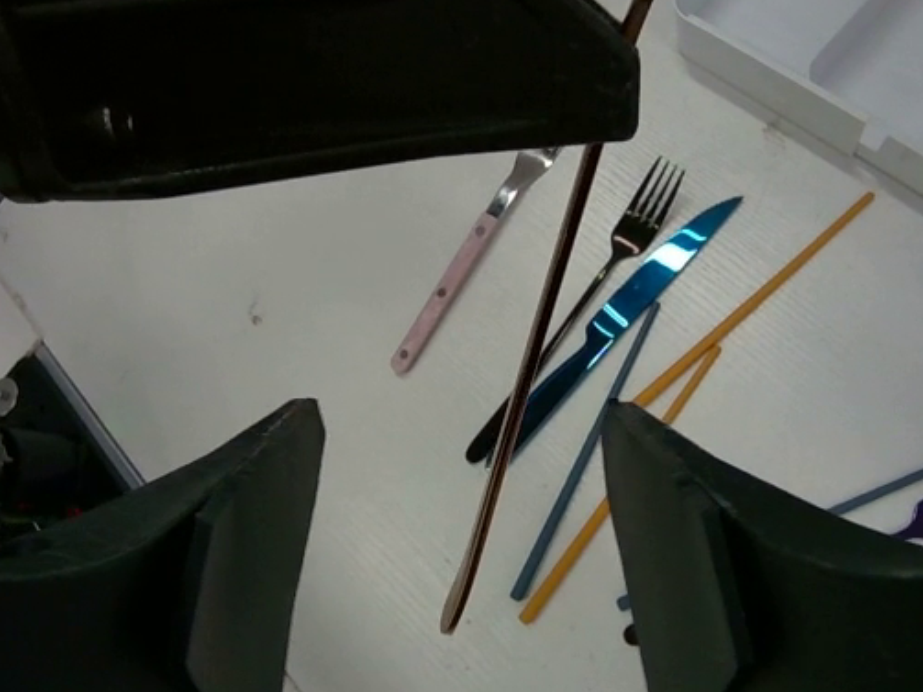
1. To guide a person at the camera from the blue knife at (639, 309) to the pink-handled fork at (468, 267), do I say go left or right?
left
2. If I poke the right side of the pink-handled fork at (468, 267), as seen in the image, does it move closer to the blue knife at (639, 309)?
no
